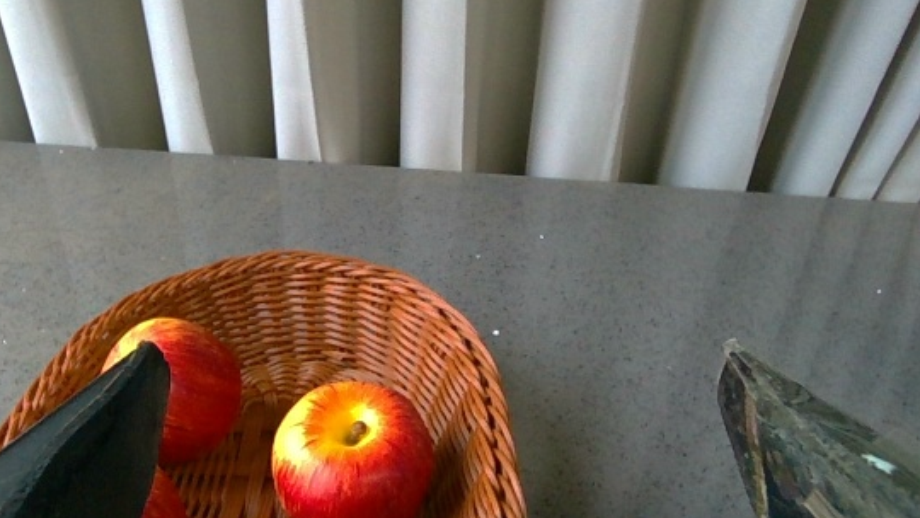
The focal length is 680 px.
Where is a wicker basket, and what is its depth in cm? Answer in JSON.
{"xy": [305, 317], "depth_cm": 43.5}
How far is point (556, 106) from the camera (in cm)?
64.6
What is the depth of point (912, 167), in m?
0.62
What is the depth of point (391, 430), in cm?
29.5
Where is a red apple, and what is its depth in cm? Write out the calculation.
Pixel: (351, 454)
Opposite edges: (273, 465), (433, 465)
Size in the image = 433 − 273 = 160 px
Actual size ≈ 7.0 cm
Distance from the camera = focal length × actual size ÷ size in the image = 680 × 7.0 ÷ 160 = 29.8 cm
